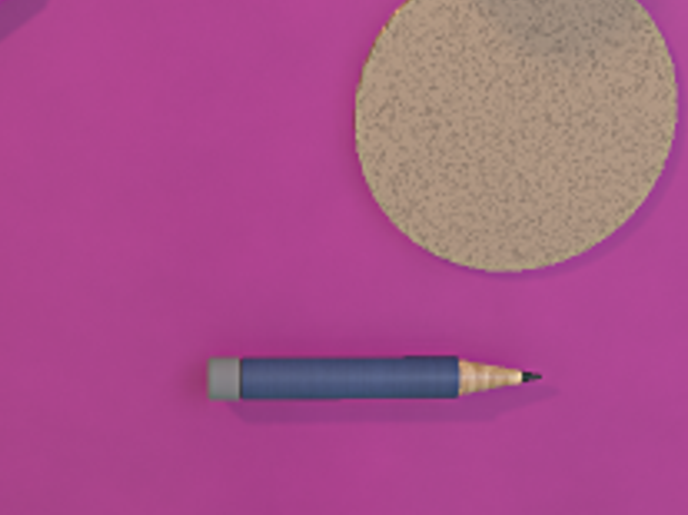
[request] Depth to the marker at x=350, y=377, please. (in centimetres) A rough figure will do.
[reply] About 41 centimetres.
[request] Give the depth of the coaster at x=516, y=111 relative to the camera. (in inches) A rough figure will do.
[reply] Looks like 15 inches.
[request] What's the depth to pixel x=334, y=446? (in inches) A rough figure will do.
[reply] Depth: 17 inches.
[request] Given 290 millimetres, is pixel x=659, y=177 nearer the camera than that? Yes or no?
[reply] no
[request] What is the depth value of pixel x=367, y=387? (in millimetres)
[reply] That's 410 millimetres.
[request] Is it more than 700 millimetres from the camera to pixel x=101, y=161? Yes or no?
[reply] no
